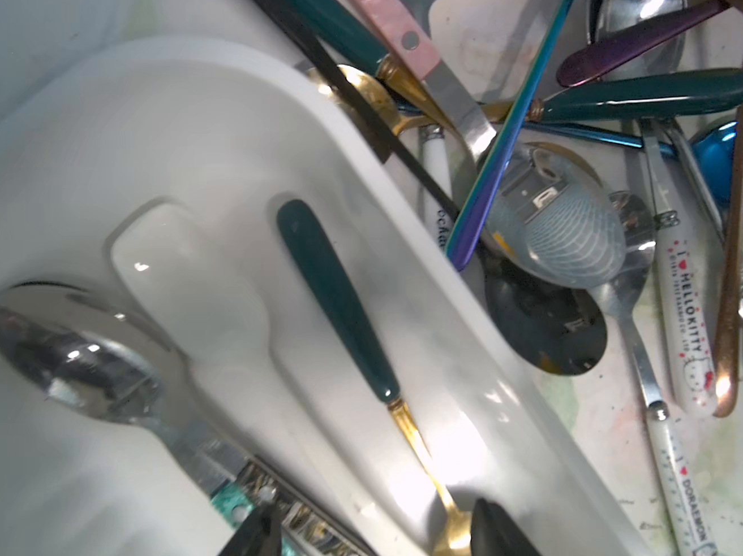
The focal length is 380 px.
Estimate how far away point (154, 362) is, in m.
0.139
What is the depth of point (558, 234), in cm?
13.8
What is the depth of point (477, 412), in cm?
16.6
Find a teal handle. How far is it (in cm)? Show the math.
Position in the image: (306, 241)
Opposite edges: (286, 202), (390, 401)
Apparent size = √((390 − 286)² + (401 − 202)²) = 225 px
Actual size ≈ 8.7 cm
Distance = focal length × actual size / apparent size = 380 × 8.7 / 225 = 14.7 cm
